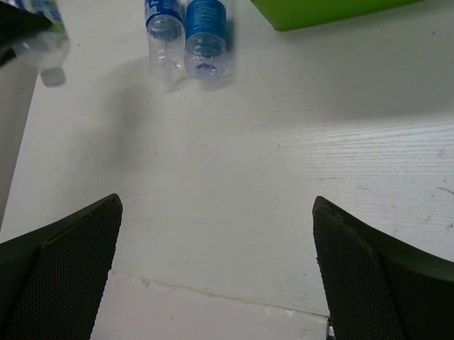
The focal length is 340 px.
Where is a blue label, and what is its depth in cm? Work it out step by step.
Pixel: (206, 17)
Opposite edges: (186, 17), (226, 19)
Apparent size = √((226 − 186)² + (19 − 17)²) = 40 px
Actual size ≈ 6.0 cm
Depth = focal length × actual size / apparent size = 340 × 6.0 / 40 = 51.0 cm
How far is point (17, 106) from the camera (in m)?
0.896
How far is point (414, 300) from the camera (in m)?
0.067
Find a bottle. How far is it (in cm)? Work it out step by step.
Pixel: (206, 60)
Opposite edges: (187, 15), (226, 16)
Apparent size = √((226 − 187)² + (16 − 15)²) = 39 px
Actual size ≈ 6.0 cm
Depth = focal length × actual size / apparent size = 340 × 6.0 / 39 = 52.3 cm
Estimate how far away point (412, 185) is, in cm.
36.2
